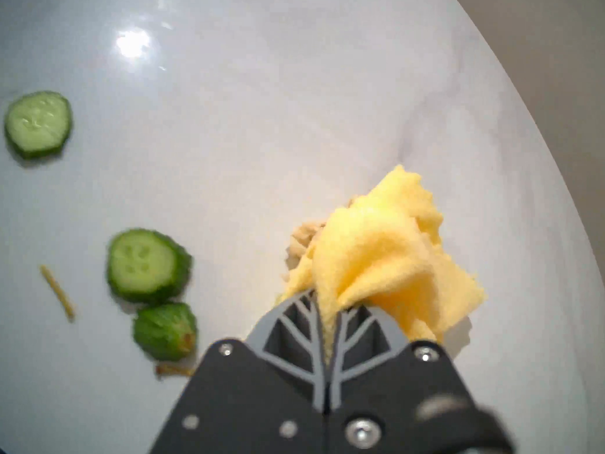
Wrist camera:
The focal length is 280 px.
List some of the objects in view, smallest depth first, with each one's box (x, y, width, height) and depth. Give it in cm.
green cucumber slice: [133, 302, 64, 59], 8.6 cm
yellow stick: [155, 363, 39, 14], 8.8 cm
green cucumber slice: [107, 228, 85, 76], 9.0 cm

